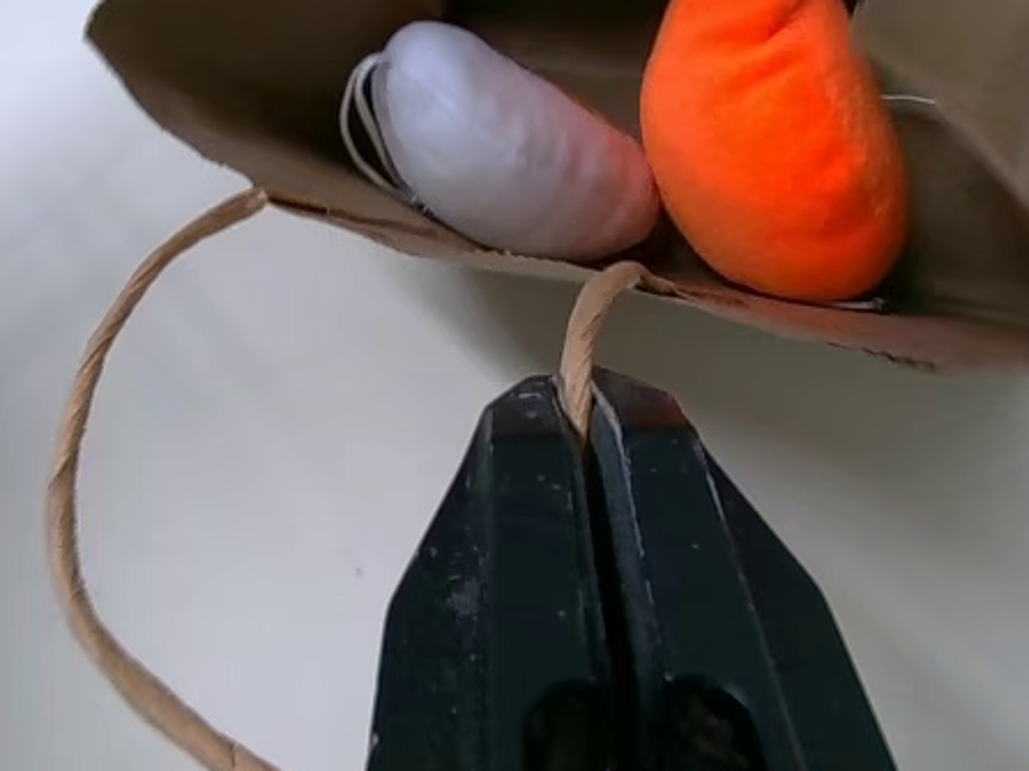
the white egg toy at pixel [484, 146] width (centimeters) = 4
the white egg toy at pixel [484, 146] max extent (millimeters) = 83
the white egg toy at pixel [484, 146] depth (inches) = 8
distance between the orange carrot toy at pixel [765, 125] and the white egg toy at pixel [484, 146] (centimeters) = 6
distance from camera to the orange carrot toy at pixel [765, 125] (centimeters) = 18
